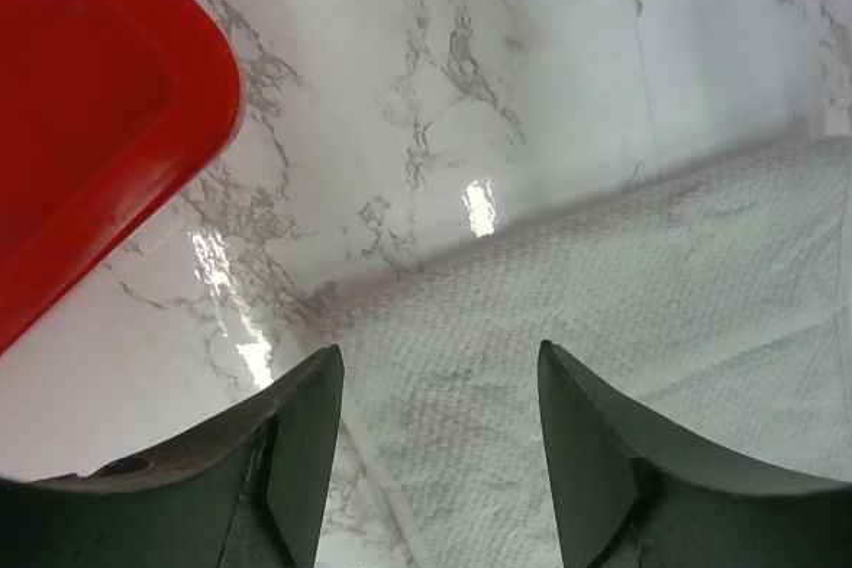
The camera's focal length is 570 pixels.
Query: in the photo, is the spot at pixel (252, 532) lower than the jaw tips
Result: Yes.
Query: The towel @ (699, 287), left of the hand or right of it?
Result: Right.
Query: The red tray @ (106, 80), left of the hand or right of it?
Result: Left.
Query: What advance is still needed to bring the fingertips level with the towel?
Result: 8.2 cm.
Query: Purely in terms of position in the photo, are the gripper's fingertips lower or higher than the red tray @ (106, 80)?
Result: Lower.
